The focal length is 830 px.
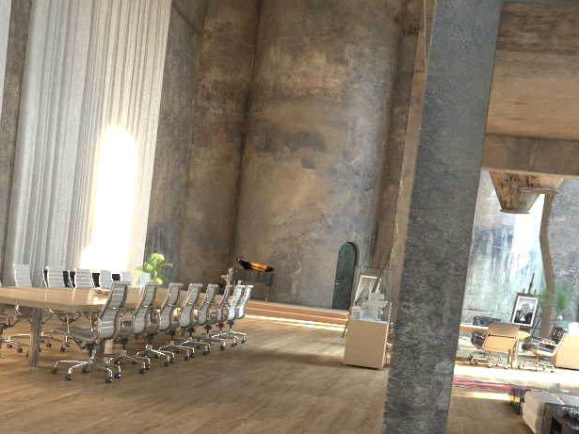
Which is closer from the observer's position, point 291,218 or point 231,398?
point 231,398

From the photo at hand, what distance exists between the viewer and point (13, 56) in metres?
16.5

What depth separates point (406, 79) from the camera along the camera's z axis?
95.6 ft

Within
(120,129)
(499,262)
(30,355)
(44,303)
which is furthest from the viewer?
(499,262)

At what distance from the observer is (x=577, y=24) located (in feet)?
19.9

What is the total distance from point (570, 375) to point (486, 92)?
11.4 meters

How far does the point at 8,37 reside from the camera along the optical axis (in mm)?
15979

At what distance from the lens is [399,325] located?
572 centimetres

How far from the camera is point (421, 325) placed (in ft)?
18.7

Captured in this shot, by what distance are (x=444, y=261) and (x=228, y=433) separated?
7.01ft

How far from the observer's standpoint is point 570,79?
9711 millimetres

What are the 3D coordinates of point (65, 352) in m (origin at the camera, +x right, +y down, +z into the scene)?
(-2.79, 1.68, 10.16)

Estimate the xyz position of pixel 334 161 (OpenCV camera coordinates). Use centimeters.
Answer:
(147, -177, 2750)

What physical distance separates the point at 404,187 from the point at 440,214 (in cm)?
1480

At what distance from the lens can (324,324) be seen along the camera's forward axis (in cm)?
2356

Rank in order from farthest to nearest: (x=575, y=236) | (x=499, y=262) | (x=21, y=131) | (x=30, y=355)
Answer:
(x=499, y=262) > (x=575, y=236) > (x=21, y=131) > (x=30, y=355)

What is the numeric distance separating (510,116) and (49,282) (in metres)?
6.76

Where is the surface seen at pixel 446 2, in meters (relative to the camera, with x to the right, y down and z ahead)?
(1.07, -1.44, 5.87)

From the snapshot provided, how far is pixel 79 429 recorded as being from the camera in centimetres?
579

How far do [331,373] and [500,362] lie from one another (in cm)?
664

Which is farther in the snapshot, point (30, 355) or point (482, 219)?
point (482, 219)

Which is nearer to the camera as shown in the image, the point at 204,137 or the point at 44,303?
the point at 44,303

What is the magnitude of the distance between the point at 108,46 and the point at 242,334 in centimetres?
915
